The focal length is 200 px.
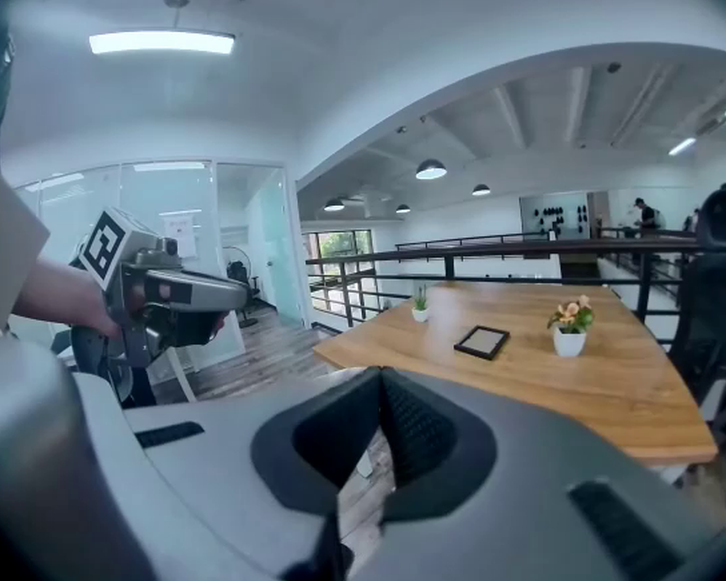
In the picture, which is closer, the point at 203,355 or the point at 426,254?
the point at 426,254

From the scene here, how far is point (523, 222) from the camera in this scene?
4.693m

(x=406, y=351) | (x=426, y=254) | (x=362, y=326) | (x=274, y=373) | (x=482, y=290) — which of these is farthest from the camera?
(x=274, y=373)

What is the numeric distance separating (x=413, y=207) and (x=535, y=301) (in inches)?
244.16

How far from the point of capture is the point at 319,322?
2.912 metres

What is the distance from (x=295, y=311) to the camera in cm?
299.4

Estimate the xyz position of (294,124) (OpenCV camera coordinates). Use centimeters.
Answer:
(-108.3, -242.8, 237.9)

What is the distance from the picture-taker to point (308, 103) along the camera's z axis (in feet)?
6.901

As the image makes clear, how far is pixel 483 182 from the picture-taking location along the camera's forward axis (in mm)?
4562

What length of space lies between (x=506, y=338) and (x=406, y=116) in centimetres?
179.3

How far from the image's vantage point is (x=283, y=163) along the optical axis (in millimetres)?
2399

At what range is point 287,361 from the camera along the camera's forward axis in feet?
6.913

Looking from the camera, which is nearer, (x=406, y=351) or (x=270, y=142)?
(x=406, y=351)

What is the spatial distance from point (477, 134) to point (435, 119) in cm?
124.4

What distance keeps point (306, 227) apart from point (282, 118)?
2.931m

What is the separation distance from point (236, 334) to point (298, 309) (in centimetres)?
91.0

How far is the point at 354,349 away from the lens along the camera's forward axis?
0.634m

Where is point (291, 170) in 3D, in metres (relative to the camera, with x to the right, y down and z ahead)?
(-1.038, -1.667, 2.493)

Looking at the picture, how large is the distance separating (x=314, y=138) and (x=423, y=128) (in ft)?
8.148

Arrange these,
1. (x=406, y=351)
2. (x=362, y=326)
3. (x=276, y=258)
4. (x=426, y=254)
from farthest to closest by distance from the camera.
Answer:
(x=276, y=258), (x=426, y=254), (x=362, y=326), (x=406, y=351)

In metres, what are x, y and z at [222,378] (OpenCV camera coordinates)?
(-1.465, 0.936, 1.838)

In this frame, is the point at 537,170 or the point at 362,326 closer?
the point at 362,326

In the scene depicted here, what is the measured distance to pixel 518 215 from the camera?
4527mm
